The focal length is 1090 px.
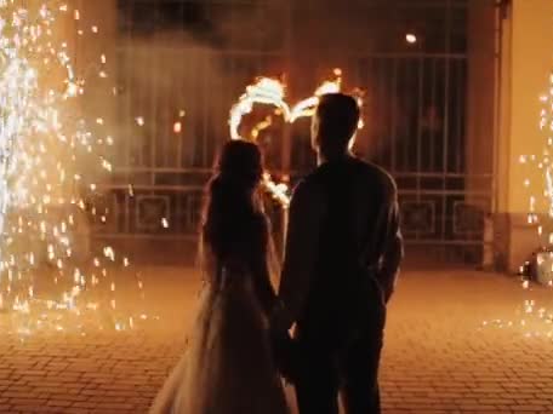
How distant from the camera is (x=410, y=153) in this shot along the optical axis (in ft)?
57.3

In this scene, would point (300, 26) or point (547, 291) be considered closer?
point (547, 291)

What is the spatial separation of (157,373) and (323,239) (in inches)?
129

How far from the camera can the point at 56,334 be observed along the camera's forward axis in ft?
28.7

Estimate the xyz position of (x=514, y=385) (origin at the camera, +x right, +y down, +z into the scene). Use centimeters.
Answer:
(161, 121, 733)

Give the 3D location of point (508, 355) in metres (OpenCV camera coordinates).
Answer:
(1.78, 1.14, 8.31)

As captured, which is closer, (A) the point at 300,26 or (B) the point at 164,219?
(B) the point at 164,219

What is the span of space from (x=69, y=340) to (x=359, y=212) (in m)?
4.45

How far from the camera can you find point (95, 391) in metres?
6.98

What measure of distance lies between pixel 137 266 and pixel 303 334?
8.70m

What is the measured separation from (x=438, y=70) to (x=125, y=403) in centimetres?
1141

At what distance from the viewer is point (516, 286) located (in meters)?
12.0

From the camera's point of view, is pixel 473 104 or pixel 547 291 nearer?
pixel 547 291

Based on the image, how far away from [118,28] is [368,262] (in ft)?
32.9

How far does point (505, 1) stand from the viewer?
42.4 feet

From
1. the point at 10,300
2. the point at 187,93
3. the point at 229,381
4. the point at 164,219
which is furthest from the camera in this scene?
the point at 187,93

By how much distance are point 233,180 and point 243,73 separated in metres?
11.3

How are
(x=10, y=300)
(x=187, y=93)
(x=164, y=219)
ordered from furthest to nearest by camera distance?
(x=187, y=93) → (x=164, y=219) → (x=10, y=300)

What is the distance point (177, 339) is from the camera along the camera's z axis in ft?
28.8

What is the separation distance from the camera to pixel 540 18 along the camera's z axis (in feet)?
41.5

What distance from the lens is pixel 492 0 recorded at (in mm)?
13141

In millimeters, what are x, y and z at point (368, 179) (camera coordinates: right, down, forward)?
(396, -118, 4695)

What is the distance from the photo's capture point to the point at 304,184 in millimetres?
4604
